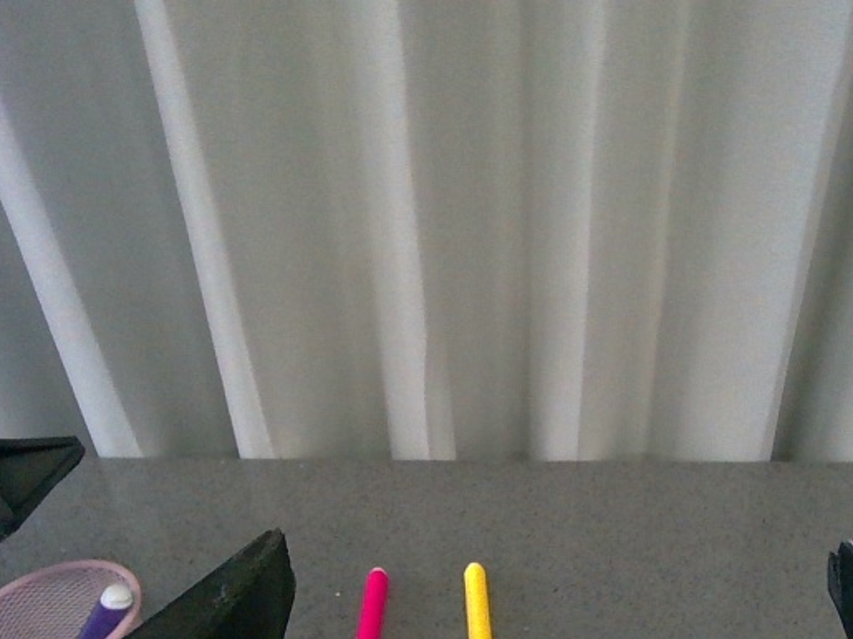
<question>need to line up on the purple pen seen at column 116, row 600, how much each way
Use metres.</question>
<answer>Left 0.217 metres / down 0.202 metres.</answer>
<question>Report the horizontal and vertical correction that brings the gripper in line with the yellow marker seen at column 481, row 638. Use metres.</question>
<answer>Left 0.020 metres / down 0.293 metres.</answer>
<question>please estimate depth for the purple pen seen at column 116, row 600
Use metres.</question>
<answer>0.359 metres.</answer>
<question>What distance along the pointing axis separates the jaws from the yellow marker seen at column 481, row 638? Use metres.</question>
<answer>0.233 metres.</answer>
